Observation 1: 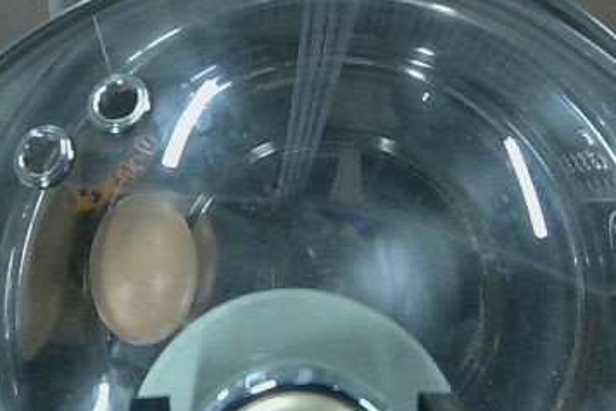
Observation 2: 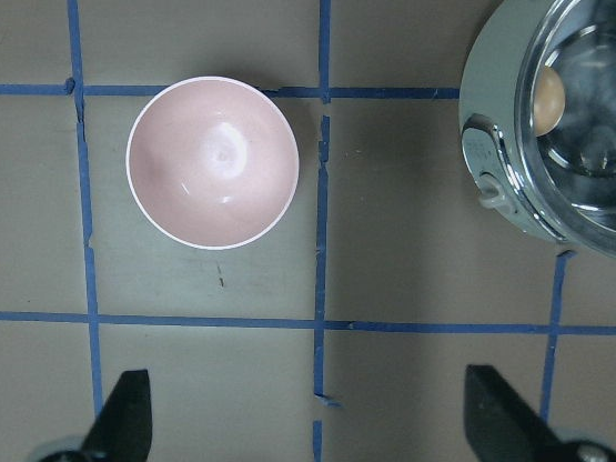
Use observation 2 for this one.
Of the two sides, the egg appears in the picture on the right.
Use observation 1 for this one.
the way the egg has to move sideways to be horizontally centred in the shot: right.
